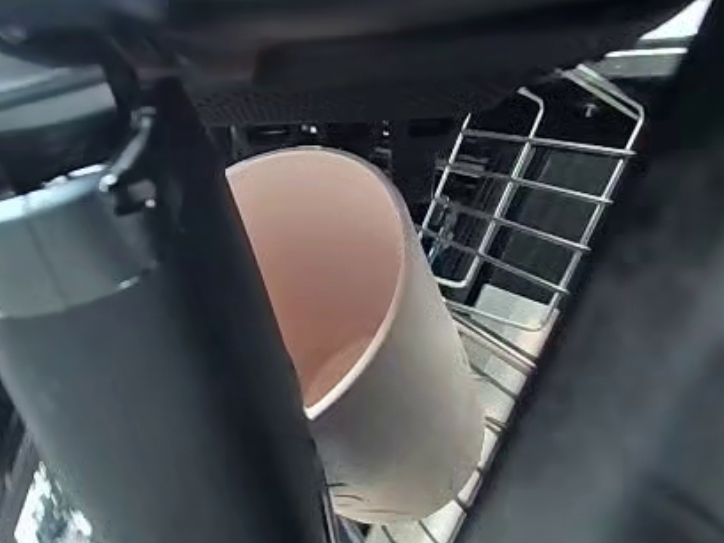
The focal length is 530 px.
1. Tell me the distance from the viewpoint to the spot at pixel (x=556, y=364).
9.3cm
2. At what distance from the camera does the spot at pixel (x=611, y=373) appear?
8.8cm
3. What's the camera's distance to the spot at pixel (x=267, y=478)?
7.1cm
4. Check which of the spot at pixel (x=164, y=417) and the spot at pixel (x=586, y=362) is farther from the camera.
the spot at pixel (x=586, y=362)
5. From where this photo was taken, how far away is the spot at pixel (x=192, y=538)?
7.0cm
